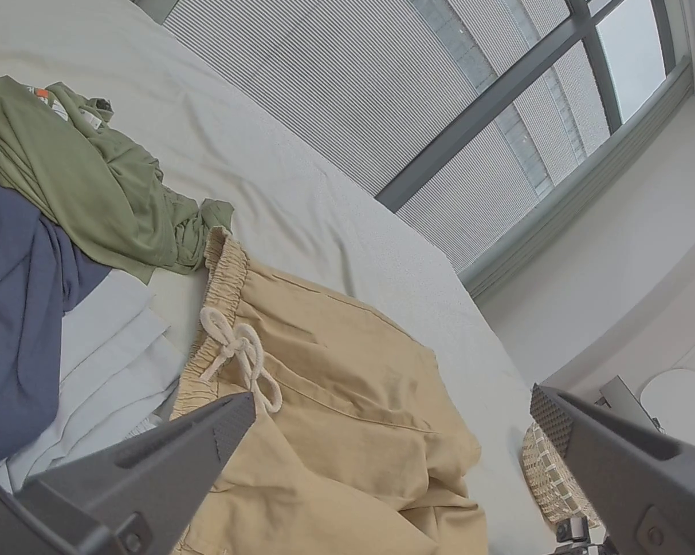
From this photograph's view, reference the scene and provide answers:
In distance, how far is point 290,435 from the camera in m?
0.230

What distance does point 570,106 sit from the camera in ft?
4.429

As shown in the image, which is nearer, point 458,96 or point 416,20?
point 416,20

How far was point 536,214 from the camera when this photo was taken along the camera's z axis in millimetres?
1695

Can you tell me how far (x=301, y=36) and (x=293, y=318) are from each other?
132.0 cm

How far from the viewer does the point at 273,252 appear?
1.418 ft

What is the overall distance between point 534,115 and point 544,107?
0.290 ft

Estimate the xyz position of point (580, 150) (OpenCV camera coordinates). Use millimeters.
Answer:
(1611, -864, 1559)

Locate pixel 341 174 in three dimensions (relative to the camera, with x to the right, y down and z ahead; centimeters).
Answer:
(-2.8, -40.7, 114.0)

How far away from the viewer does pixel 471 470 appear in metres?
0.392

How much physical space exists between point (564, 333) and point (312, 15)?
226.4 centimetres

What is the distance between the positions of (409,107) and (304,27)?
647 mm

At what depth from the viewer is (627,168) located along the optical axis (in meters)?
1.525

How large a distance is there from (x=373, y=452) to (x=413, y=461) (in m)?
0.034

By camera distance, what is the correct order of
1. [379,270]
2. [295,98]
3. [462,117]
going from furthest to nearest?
[462,117]
[295,98]
[379,270]

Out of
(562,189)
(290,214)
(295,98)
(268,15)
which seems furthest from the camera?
(562,189)

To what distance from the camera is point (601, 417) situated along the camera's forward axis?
5.8 centimetres

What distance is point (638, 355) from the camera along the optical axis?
1.651 metres

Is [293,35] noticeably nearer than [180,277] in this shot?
No

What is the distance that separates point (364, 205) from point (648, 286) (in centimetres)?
183.1

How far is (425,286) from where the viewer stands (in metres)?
0.892

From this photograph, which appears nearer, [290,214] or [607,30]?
[290,214]

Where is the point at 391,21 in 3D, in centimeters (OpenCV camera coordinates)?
(16.5, -115.6, 104.2)
